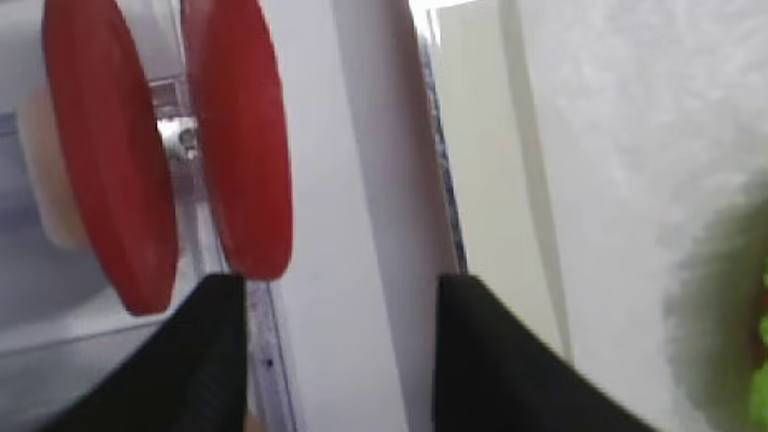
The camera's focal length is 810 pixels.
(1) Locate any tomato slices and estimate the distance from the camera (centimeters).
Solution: <115, 141>, 18.2 centimeters
